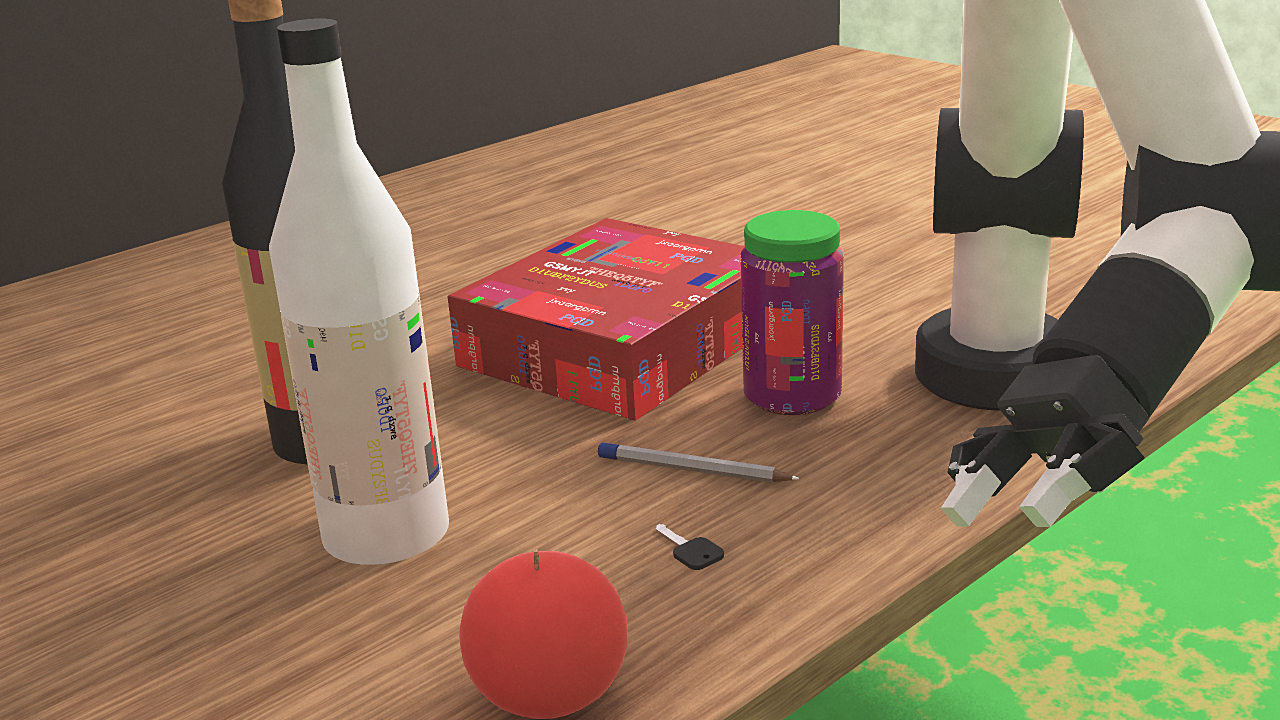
> what is distance of the box located at 605,316 to the camera
Roughly is fine.
37 in
> Please report the distance between the lens and the spot at pixel 401,718. Roughly is fine.
26 in
> Can you tell me which is farther away, the spot at pixel 975,501 or the key located at 692,549?
the key located at 692,549
> Of the spot at pixel 1134,578 and the pencil located at 693,463, which lies nearer to the camera?
the pencil located at 693,463
> At what distance from the camera does the jar located at 792,311 appear? Roughly is fine.
35 in
> Is the spot at pixel 744,309 nearer the camera than the spot at pixel 693,223, or is it the reverse?
the spot at pixel 744,309
> camera to the spot at pixel 828,74 distance pls
Roughly is fine.
69 in
> How far does the camera sit from the spot at pixel 211,429? Roughly is fine.
37 in
